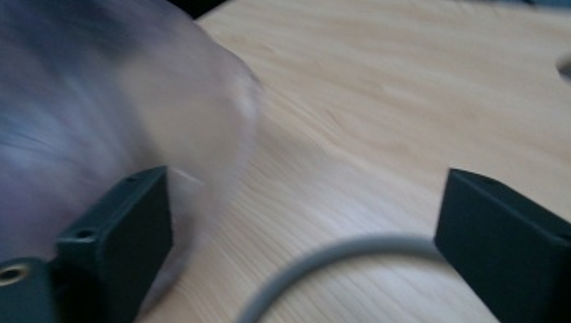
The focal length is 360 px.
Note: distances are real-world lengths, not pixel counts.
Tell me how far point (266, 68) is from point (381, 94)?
164 mm

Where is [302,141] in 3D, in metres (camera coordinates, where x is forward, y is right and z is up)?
(0.347, 0.016, 0.019)

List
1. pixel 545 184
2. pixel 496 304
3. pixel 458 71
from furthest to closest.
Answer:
pixel 458 71, pixel 545 184, pixel 496 304

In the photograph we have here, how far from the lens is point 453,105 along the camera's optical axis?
0.33 metres

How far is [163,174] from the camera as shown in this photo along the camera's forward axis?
93 millimetres

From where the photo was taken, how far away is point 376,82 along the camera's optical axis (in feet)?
1.26

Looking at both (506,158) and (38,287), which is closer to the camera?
(38,287)

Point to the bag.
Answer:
(45,99)

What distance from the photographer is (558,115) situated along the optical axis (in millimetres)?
294

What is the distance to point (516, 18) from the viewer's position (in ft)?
1.31

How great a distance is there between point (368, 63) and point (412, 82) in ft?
0.21

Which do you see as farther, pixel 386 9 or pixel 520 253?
pixel 386 9

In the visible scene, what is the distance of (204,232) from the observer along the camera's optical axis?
0.30m

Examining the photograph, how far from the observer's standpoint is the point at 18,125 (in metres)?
0.19

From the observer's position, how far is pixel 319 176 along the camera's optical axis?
0.31 m

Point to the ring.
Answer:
(283, 284)

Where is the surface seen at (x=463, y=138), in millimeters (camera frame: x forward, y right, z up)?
(301, 147, 19)

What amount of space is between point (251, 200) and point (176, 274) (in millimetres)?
87

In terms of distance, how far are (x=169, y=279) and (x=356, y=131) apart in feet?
0.68
